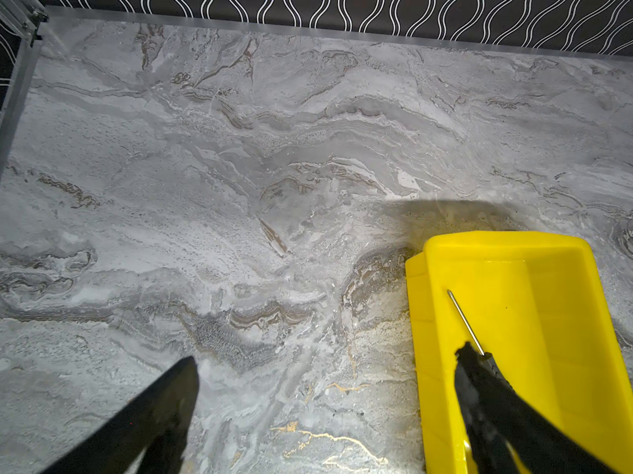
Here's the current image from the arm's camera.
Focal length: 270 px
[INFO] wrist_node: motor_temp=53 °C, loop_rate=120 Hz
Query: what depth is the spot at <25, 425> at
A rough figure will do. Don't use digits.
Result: Ten inches.
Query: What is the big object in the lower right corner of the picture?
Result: It is a yellow plastic bin.
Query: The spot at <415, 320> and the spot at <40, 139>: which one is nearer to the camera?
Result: The spot at <415, 320>.
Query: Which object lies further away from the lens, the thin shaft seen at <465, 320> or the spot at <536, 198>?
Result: The spot at <536, 198>.
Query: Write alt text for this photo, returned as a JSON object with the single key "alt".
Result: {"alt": "Overhead view of a yellow bin holding a thin metal-shafted tool on a grey marble-patterned surface, with dark gripper fingers in the foreground"}
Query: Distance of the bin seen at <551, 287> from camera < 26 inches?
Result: Yep.
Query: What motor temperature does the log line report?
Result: 53 °C
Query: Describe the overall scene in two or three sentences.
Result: A camera looks down on a grey, marble-patterned surface with brown and gold veins. A yellow plastic bin stands at the lower right, holding a tool-like object with a thin metal shaft and a dark handle. Two blurry dark gripper fingers reach in from the bottom edge, and a dark strip with wavy white lines runs along the top.
